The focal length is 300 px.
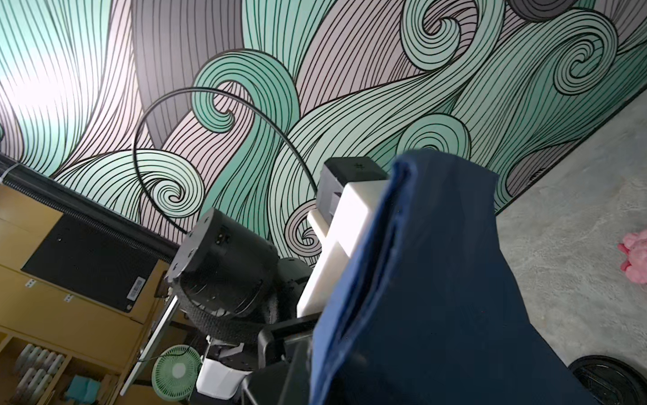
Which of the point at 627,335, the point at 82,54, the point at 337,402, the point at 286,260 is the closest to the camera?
the point at 337,402

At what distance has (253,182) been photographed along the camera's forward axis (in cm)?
60.7

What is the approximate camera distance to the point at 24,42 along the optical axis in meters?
0.441

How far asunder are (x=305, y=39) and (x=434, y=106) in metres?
0.264

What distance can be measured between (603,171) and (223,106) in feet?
2.136

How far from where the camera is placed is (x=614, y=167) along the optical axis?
508mm

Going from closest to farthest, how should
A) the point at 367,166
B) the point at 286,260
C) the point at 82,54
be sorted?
the point at 367,166
the point at 286,260
the point at 82,54

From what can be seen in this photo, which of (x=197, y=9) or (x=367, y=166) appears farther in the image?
(x=197, y=9)

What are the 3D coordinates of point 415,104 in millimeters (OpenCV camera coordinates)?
(170, -172, 558)

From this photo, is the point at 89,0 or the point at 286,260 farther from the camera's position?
the point at 89,0

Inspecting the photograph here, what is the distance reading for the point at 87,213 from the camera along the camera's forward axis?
575 millimetres

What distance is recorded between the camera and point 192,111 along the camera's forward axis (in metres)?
0.522

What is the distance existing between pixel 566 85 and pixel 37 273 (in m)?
1.083

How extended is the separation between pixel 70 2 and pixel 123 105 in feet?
0.486

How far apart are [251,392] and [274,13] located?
0.485m

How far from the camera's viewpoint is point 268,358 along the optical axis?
154mm

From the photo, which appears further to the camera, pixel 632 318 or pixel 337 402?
pixel 632 318

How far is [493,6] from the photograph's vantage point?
48.6 cm

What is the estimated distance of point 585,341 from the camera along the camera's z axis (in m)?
0.441

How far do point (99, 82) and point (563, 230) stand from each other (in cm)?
80.8

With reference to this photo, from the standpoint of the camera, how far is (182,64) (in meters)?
0.480

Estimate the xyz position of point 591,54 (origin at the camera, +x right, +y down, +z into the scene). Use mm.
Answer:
(475, -248, 539)

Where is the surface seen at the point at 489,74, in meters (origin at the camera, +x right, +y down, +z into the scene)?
(0.297, -0.217, 0.543)
